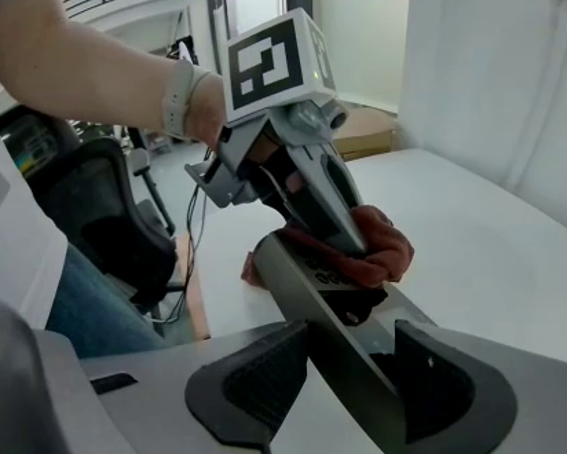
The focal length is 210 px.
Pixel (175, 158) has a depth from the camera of 278.4 centimeters.
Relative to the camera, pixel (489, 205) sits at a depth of 27.5 centimeters.
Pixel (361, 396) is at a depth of 8.4 centimeters.
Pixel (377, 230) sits 14.9 centimeters from the camera.
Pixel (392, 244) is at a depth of 14.2 centimeters.
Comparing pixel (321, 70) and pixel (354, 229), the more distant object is pixel (354, 229).
